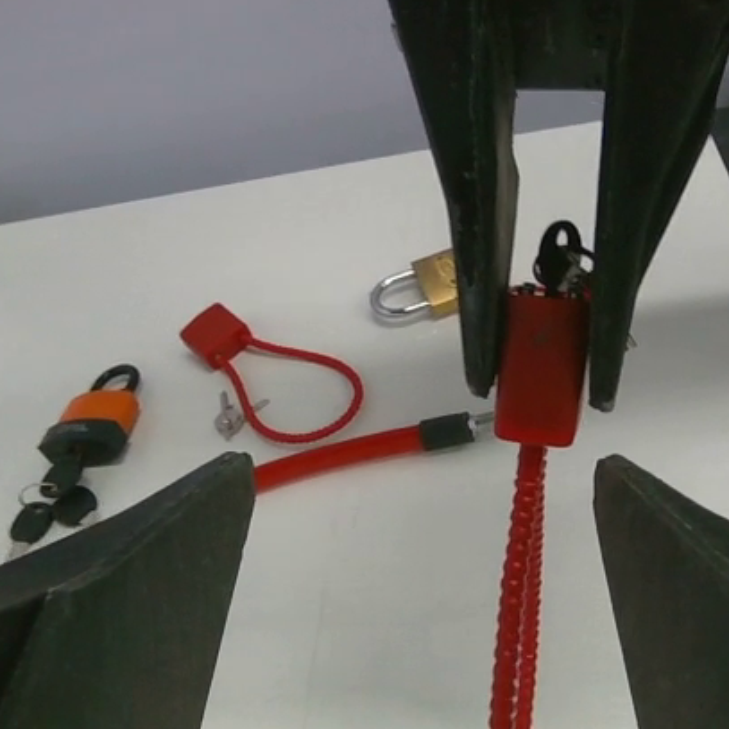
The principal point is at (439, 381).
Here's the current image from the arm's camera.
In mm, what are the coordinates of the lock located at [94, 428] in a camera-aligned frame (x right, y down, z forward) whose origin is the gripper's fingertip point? (-189, 9, 239)
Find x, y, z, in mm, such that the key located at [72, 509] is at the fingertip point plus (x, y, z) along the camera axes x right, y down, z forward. (-193, 51, 223)
